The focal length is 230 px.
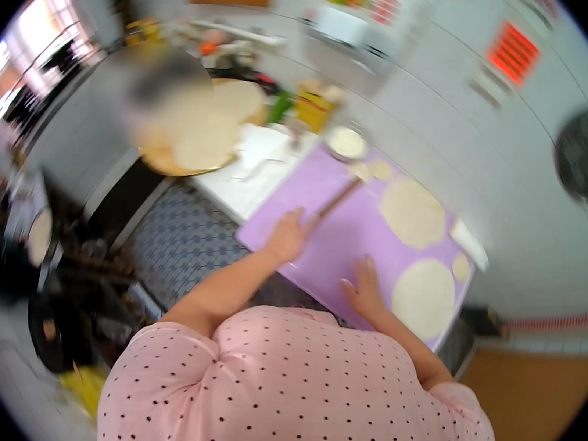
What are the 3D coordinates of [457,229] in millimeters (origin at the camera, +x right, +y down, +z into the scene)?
(551, 30, 620)

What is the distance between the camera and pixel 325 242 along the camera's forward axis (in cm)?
61.3

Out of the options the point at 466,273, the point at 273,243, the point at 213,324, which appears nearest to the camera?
the point at 213,324

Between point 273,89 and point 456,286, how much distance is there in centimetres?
95.4

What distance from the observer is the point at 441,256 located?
616 mm

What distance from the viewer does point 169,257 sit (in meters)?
1.307

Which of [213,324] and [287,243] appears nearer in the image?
[213,324]

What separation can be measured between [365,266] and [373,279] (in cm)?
3.7

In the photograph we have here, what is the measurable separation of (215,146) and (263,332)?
56.7 cm

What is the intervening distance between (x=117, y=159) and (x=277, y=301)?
1.538m

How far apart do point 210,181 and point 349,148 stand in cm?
43.3

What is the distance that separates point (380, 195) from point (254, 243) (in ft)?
1.303

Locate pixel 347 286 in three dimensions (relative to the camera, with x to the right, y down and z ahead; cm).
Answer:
(11.8, 14.6, 48.1)

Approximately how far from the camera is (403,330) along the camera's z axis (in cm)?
38.9

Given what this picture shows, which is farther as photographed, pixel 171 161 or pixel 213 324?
pixel 171 161

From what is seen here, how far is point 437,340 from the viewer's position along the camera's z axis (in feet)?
1.754

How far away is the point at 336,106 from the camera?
2.017 feet

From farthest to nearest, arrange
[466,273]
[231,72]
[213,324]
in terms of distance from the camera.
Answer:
1. [231,72]
2. [466,273]
3. [213,324]

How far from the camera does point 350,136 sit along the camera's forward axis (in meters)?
0.677

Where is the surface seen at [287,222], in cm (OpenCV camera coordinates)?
(-1.6, 0.4, 51.4)

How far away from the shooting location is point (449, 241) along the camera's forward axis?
626mm

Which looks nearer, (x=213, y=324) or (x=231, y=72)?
(x=213, y=324)

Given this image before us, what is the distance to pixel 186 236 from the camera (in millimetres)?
1359
